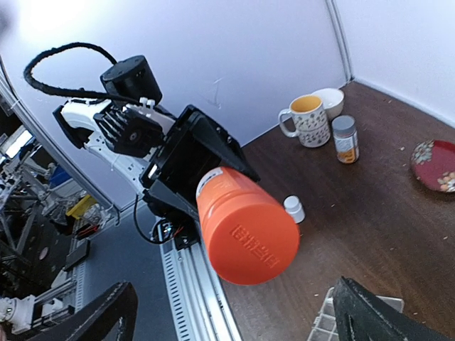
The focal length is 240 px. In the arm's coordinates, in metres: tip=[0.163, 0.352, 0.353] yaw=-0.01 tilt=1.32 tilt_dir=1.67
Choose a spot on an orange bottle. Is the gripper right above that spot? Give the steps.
Orange bottle: at (250, 234)
Spot straight below the gripper: below the image
Gap right in the image ≈ 0.008 m
Gap up in the image ≈ 0.034 m
Image right, in the arm's axes = (cos(yaw), sin(yaw)) = (cos(-0.01), sin(-0.01)) = (1.000, -0.010)
Image up, in the arm's axes = (-sin(yaw), cos(yaw)) = (0.010, 1.000)
Move = gap right * image right + gap up * image up = 0.008 * (1.000, -0.010) + 0.034 * (0.010, 1.000) = (0.008, 0.034) m
New position = tip + move = (0.163, 0.352) + (0.008, 0.034) = (0.171, 0.386) m
Distance to move = sqrt(0.008^2 + 0.034^2) = 0.035 m
Lined up (within 0.02 m)? 0.035 >= 0.02, so no
